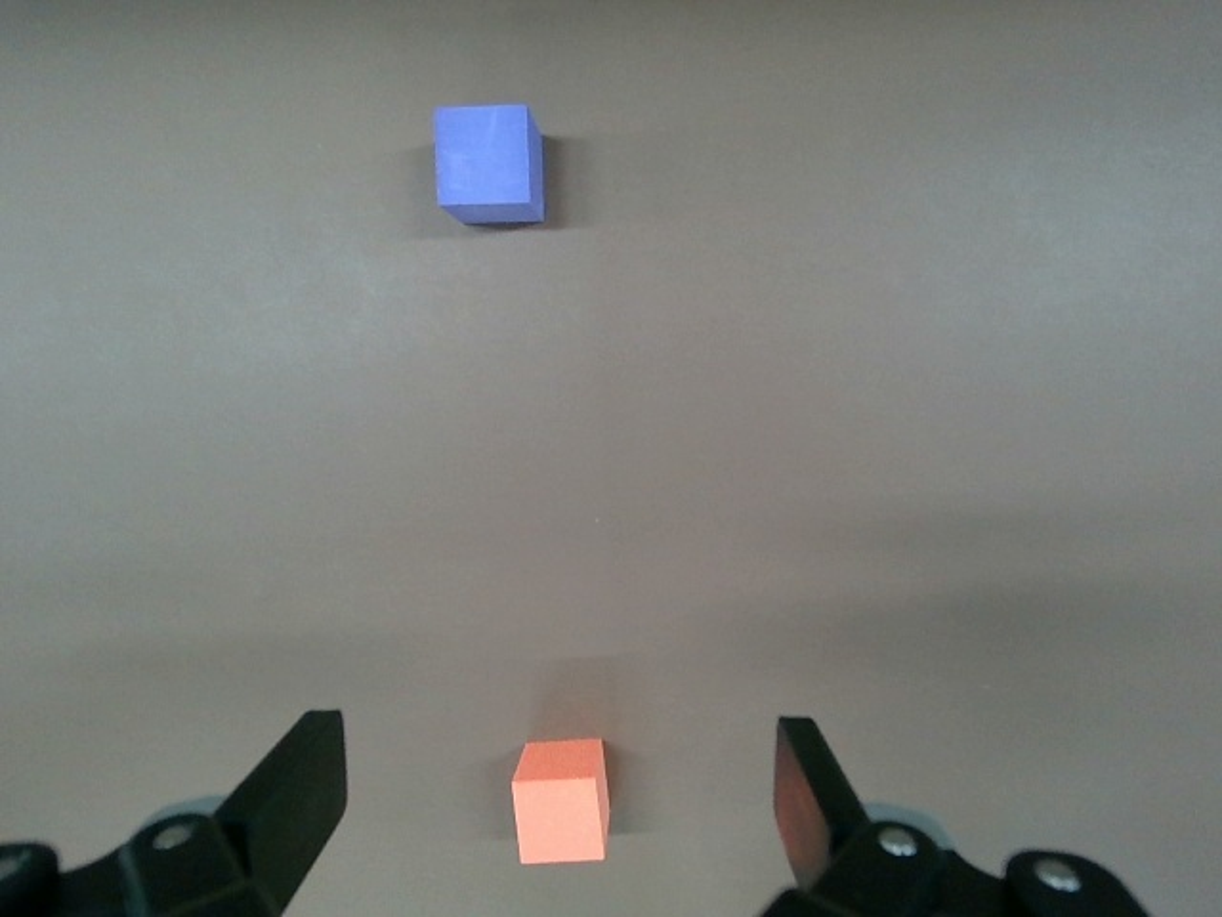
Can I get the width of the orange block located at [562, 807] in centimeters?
~6.7 cm

